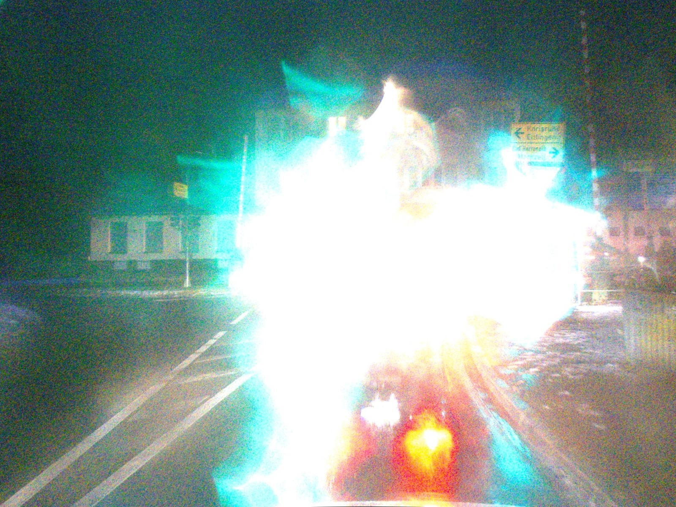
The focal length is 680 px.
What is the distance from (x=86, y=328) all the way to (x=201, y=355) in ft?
17.1

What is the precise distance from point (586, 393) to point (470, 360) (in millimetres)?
2833

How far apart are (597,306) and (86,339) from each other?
12303 mm

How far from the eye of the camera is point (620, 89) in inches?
732

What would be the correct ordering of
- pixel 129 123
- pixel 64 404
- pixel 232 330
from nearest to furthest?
pixel 64 404 < pixel 232 330 < pixel 129 123

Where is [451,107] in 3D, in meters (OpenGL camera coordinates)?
(6.82, 8.38, -40.72)

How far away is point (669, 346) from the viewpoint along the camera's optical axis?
300 inches

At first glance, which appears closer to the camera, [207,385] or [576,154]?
[207,385]

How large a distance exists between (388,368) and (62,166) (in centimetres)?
5598

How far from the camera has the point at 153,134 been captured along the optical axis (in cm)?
6177

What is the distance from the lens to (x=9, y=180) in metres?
56.6

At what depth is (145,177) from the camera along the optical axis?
59.5 m

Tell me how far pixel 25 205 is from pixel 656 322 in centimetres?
5586

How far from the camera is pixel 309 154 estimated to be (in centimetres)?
4220

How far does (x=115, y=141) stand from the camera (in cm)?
5842

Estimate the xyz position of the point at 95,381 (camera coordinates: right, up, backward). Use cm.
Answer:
(-287, -145, -822)

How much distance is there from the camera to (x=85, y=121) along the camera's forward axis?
196ft

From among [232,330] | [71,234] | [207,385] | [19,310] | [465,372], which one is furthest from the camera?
[71,234]

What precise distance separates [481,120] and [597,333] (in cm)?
3064

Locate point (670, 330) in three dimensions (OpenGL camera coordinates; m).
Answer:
(3.73, -0.82, -7.52)

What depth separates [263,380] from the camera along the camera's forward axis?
8.03m

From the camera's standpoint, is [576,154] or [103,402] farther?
[576,154]
